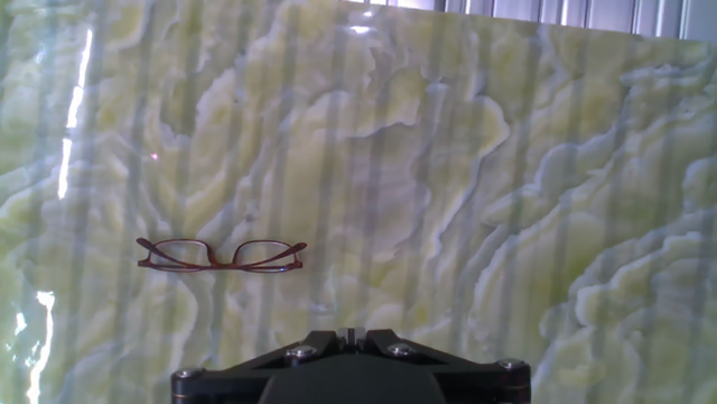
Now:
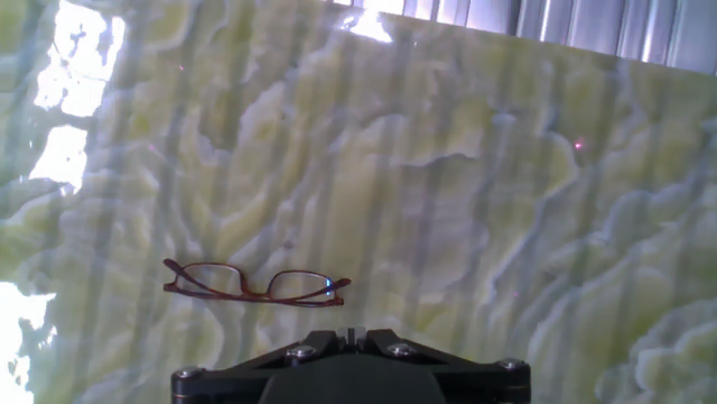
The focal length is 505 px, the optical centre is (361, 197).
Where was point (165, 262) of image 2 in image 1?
[138, 240]
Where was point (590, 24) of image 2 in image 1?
out of view
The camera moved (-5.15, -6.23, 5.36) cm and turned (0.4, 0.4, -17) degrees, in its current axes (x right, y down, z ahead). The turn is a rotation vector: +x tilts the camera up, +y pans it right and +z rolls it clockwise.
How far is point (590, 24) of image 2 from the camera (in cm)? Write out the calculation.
In image 1: out of view, so can't triangulate
Depth ≈ 36.9 cm
